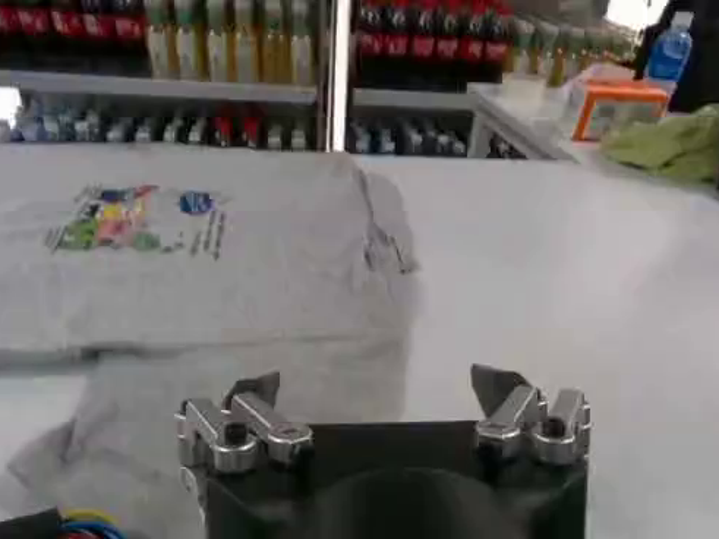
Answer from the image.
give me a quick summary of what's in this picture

A wrist camera view of a black and silver gripper over a white table with a grey printed shirt laid out on it, a green cloth and an orange box off to the right, and shelves of bottled drinks behind.

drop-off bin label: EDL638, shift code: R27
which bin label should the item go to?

EDL638

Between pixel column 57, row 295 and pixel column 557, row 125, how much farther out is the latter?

Looks like 22.5 inches.

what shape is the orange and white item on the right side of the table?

It's boxy, with flat rectangular sides.

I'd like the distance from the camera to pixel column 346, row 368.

Close to 12.3 inches.

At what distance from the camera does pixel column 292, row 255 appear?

It's roughly 16.9 inches from the lens.

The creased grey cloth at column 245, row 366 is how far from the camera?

The camera is 12.0 inches from the creased grey cloth at column 245, row 366.

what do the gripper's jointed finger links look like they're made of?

shiny silver metal

